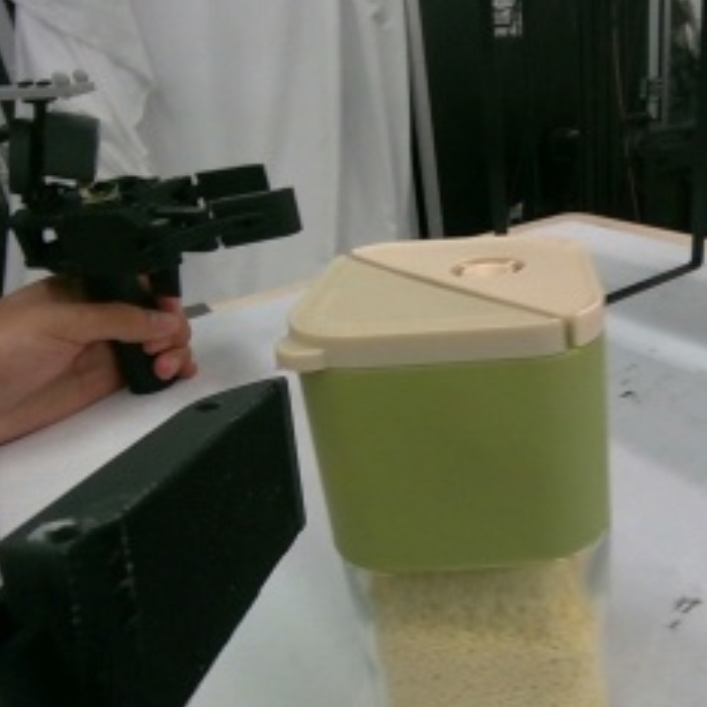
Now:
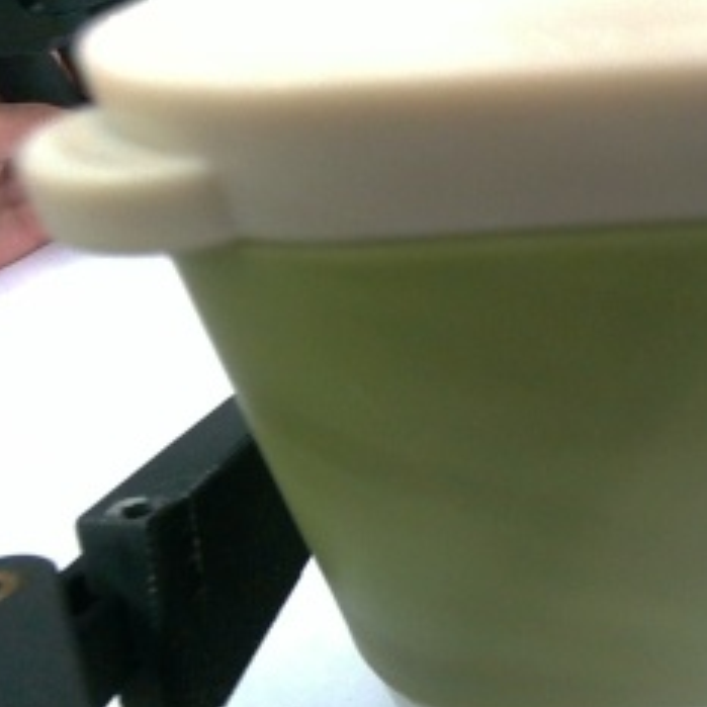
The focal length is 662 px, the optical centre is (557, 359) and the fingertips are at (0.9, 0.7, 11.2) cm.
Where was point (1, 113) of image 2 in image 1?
[95, 311]
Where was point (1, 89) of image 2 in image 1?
[94, 293]
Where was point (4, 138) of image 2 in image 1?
[95, 327]
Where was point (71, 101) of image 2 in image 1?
[142, 302]
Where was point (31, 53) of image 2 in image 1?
[127, 275]
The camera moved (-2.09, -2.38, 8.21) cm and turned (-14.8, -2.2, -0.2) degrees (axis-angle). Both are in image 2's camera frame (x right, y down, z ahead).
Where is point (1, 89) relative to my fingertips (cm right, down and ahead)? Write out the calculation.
Same point in image 1: (94, 293)
Lens distortion: small
Without the rotation = (94, 293) rotated by (14.8, 2.2, 0.2) degrees = (105, 114)
Parallax in x = 105 − 1 = 104 px
Pixels from centre = 105 − 557 = -452 px
Depth = (focal length × move right − pixels from centre × move ahead) ÷ parallax = (662 × (-2.09) − (-452) × 8.21) ÷ 104 = (-1383.58 − (-3710.92)) ÷ 104 = 2327.34 ÷ 104 = 22.4 cm
Right of the camera ≈ -19.0 cm
Down from the camera ≈ -9.2 cm
From the fingertips = (right, down, depth) − fingertips = (-19.0, -9.2, 22.4) − (0.9, 0.7, 11.2) = (-19.9, -9.9, 11.2) cm
If I closed now, would that point be between the fingertips? no
